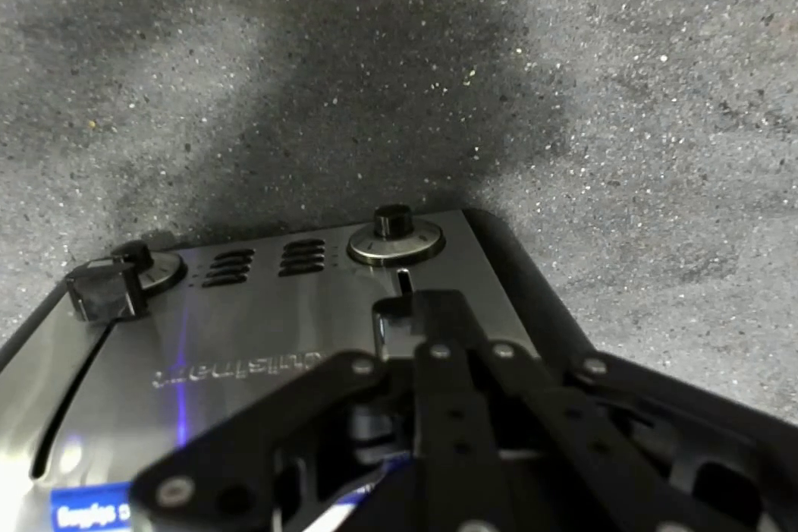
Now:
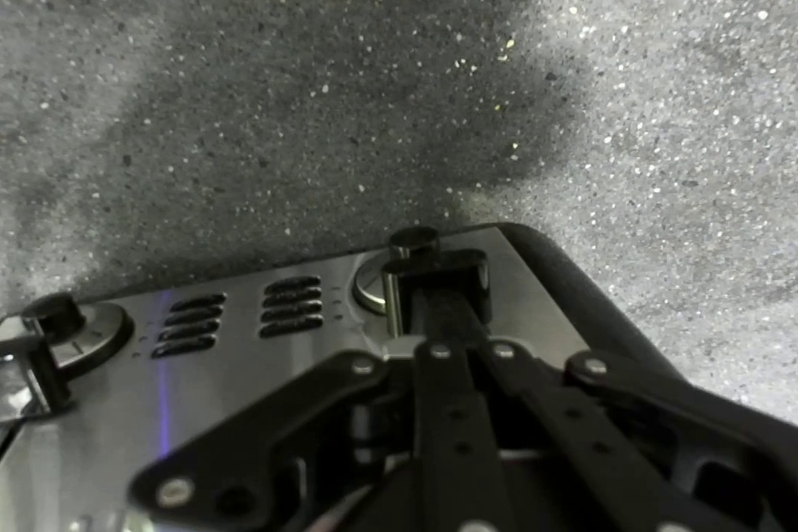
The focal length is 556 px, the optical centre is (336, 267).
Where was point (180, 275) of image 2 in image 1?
[220, 236]
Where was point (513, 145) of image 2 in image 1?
[475, 148]
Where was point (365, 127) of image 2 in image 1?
[363, 130]
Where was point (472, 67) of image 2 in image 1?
[444, 89]
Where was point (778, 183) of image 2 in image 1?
[684, 186]
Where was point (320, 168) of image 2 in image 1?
[329, 159]
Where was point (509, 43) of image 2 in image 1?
[471, 73]
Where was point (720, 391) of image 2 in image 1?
[646, 355]
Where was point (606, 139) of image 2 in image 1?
[546, 146]
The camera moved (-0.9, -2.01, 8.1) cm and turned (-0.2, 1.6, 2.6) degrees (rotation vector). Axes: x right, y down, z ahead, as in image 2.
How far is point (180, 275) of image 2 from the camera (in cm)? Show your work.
In image 1: (220, 236)
Lens distortion: small
With the camera's turn undone = (220, 236) rotated by (0.2, -1.6, -2.6) degrees = (202, 240)
Shift in y = 240 - 275 = -35 px
Pixels from centre = 240 - 267 = -27 px
Depth = (focal length * move down - pixels from centre * move ahead) / shift = (556 * (-2.01) - (-27) * 8.1) / (-35) = (-1117.56 - (-218.7)) / (-35) = -898.86 / (-35) = 25.7 cm
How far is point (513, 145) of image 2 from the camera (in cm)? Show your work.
In image 1: (475, 148)
Lens distortion: small
With the camera's turn undone = (475, 148) rotated by (0.2, -1.6, -2.6) degrees = (453, 141)
Shift in x = 453 - 513 = -60 px
Pixels from centre = 453 - 336 = 117 px
Depth = (focal length * move right - pixels from centre * move ahead) / shift = (556 * (-0.9) - 117 * 8.1) / (-60) = (-500.4 - 947.7) / (-60) = -1448.1 / (-60) = 24.1 cm
